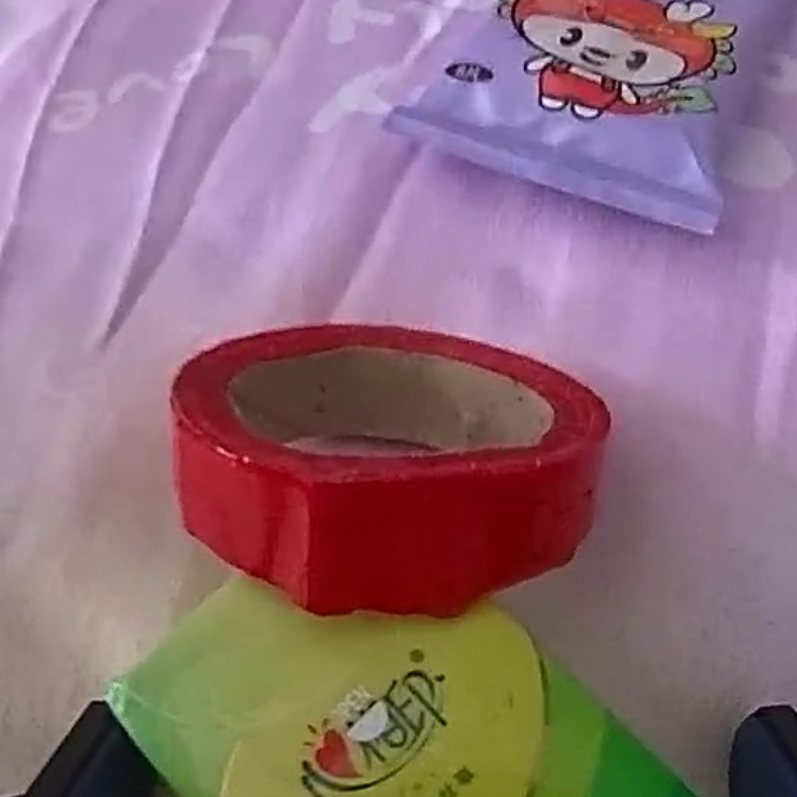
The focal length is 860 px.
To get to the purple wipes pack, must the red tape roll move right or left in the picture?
Right.

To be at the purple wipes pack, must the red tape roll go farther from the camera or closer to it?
Farther.

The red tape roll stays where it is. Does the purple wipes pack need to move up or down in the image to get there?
Down.

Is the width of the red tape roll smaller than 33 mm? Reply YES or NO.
NO.

